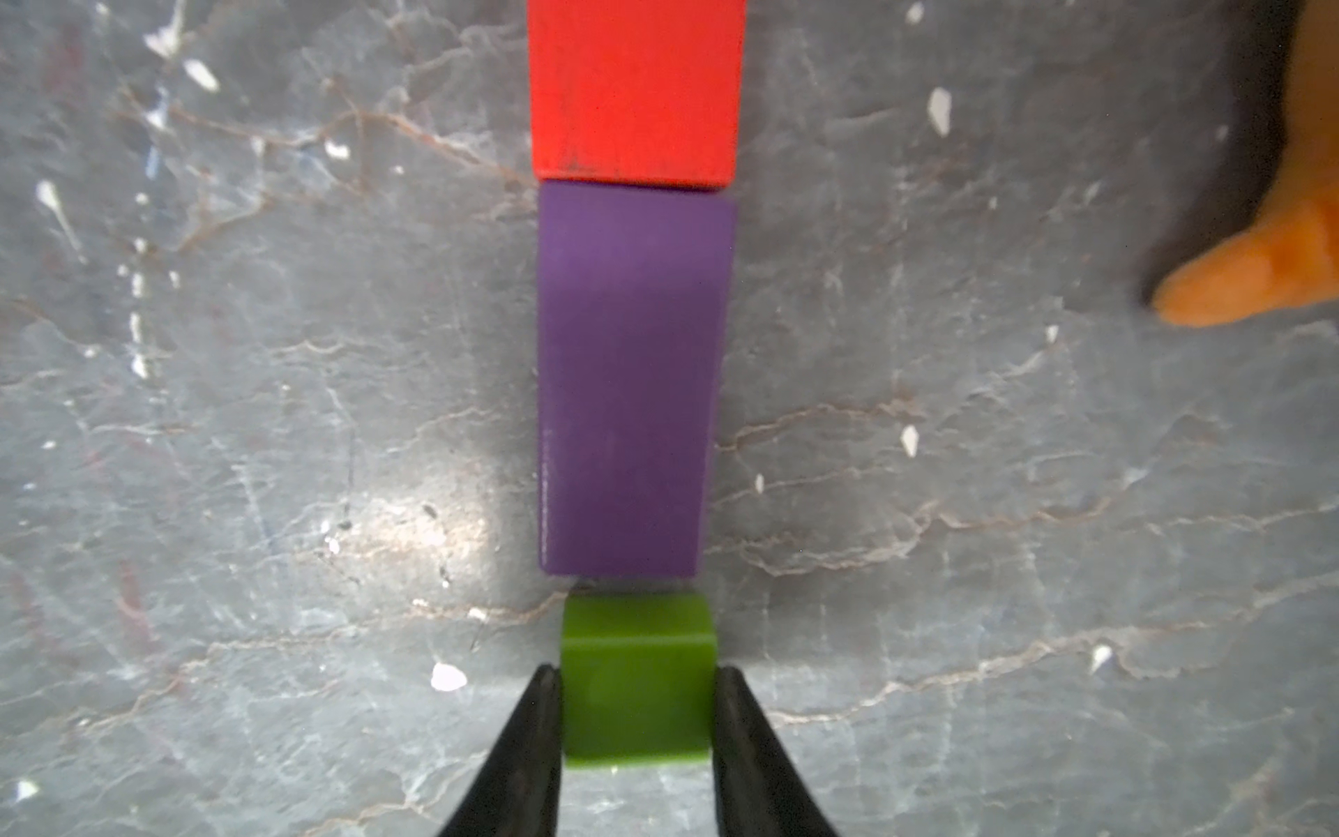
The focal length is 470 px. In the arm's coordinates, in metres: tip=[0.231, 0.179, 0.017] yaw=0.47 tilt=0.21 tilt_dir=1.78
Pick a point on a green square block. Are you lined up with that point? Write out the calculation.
Green square block: at (639, 643)
Spot straight below the gripper: (651, 686)
Gap right in the picture ≈ -0.003 m
Gap up in the picture ≈ 0.012 m
Picture right, in the arm's axes = (cos(yaw), sin(yaw)) = (cos(0.47), sin(0.47)) = (0.892, 0.453)
Picture up, in the arm's axes = (-sin(yaw), cos(yaw)) = (-0.453, 0.892)
Move = gap right × picture right + gap up × picture up = -0.003 × (0.892, 0.453) + 0.012 × (-0.453, 0.892) = (-0.008, 0.009) m
New position = tip + move = (0.231, 0.179) + (-0.008, 0.009) = (0.223, 0.188) m
Length of the move = √((-0.008)² + 0.009²) = 0.012 m
Lined up (within 0.02 m)? 0.012 < 0.02, so yes
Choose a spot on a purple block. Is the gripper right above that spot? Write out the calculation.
Purple block: at (634, 248)
Spot straight below the gripper: (651, 686)
Gap right in the picture ≈ -0.004 m
Gap up in the picture ≈ 0.078 m
Picture right, in the arm's axes = (cos(yaw), sin(yaw)) = (cos(0.47), sin(0.47)) = (0.892, 0.453)
Picture up, in the arm's axes = (-sin(yaw), cos(yaw)) = (-0.453, 0.892)
Move = gap right × picture right + gap up × picture up = -0.004 × (0.892, 0.453) + 0.078 × (-0.453, 0.892) = (-0.039, 0.068) m
New position = tip + move = (0.231, 0.179) + (-0.039, 0.068) = (0.192, 0.247) m
Length of the move = √((-0.039)² + 0.068²) = 0.078 m
Lined up (within 0.02 m)? 0.078 ≥ 0.02, so no
